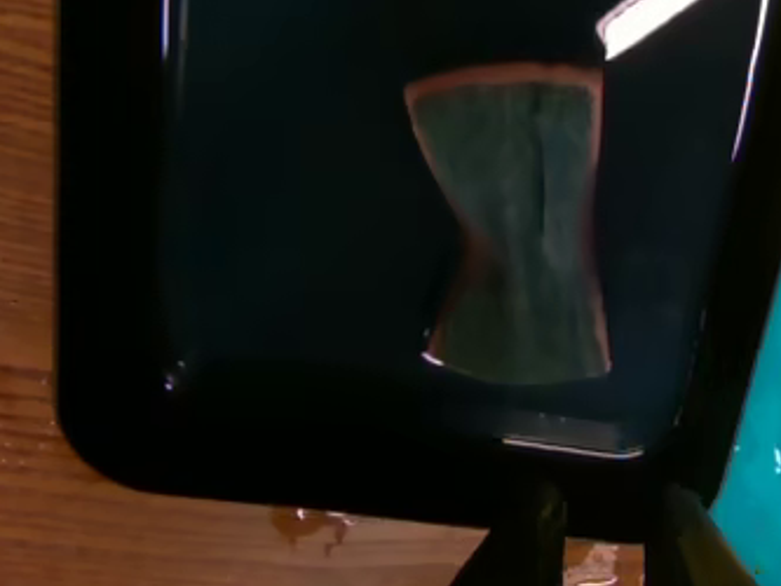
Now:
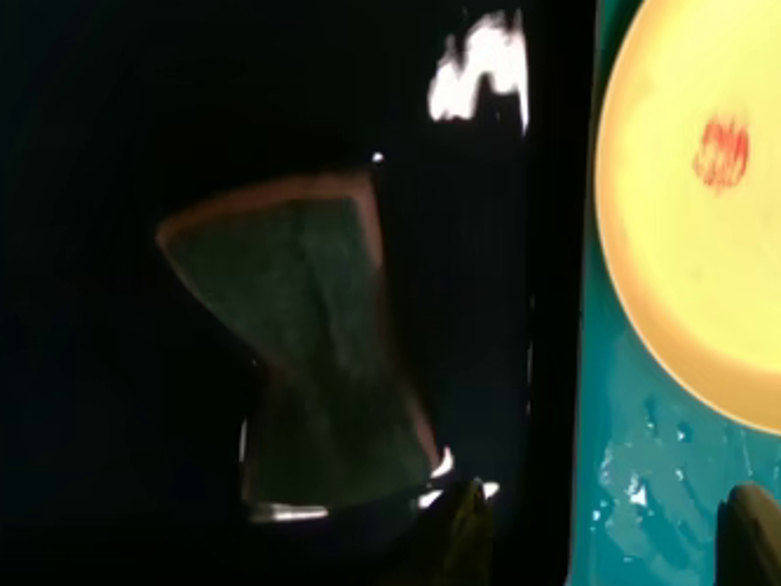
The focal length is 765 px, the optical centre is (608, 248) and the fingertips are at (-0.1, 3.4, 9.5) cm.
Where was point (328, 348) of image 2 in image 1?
[538, 232]
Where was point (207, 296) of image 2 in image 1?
[437, 158]
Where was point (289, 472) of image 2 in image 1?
[479, 338]
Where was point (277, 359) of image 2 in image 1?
[485, 232]
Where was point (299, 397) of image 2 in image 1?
[503, 271]
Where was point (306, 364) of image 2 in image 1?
[518, 241]
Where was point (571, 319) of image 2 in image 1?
[772, 248]
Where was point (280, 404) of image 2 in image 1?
[481, 274]
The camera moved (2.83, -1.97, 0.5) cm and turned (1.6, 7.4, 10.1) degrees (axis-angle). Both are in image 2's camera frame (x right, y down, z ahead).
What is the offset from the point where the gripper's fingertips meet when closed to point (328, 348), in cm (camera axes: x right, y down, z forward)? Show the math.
Same point in image 1: (538, 232)
Lens distortion: small
With the camera's turn undone = (538, 232) rotated by (-1.6, -7.4, -10.1) degrees = (437, 275)
Parallax in x = 437 − 328 = 109 px
Pixels from centre = 437 − 608 = -171 px
Depth = (focal length × move right − pixels from centre × move ahead) ÷ parallax = (765 × 2.83 − (-171) × 0.5) ÷ 109 = (2164.95 − (-85.5)) ÷ 109 = 2250.45 ÷ 109 = 20.6 cm
Right of the camera = (x − centre x) × depth ÷ focal length = (328 − 608) × 20.6 ÷ 765 = -7.5 cm
Down from the camera = (y − centre y) × depth ÷ focal length = (348 − 248) × 20.6 ÷ 765 = 2.7 cm
From the fingertips = (right, down, depth) − fingertips = (-7.5, 2.7, 20.6) − (-0.1, 3.4, 9.5) = (-7.4, -0.7, 11.1) cm
If I closed now, would that point be between the fingertips? no
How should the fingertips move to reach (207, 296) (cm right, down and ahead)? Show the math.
Same point in image 1: (437, 158)
Lens distortion: small
With the camera's turn undone = (437, 158) rotated by (-1.6, -7.4, -10.1) degrees = (319, 218)
Parallax in x = 319 − 207 = 112 px
Pixels from centre = 319 − 608 = -289 px
Depth = (focal length × move right − pixels from centre × move ahead) ÷ parallax = (765 × 2.83 − (-289) × 0.5) ÷ 112 = (2164.95 − (-144.5)) ÷ 112 = 2309.45 ÷ 112 = 20.6 cm
Right of the camera = (x − centre x) × depth ÷ focal length = (207 − 608) × 20.6 ÷ 765 = -10.8 cm
Down from the camera = (y − centre y) × depth ÷ focal length = (296 − 248) × 20.6 ÷ 765 = 1.3 cm
From the fingertips = (right, down, depth) − fingertips = (-10.8, 1.3, 20.6) − (-0.1, 3.4, 9.5) = (-10.7, -2.1, 11.1) cm
If I closed now, would that point be between the fingertips? no
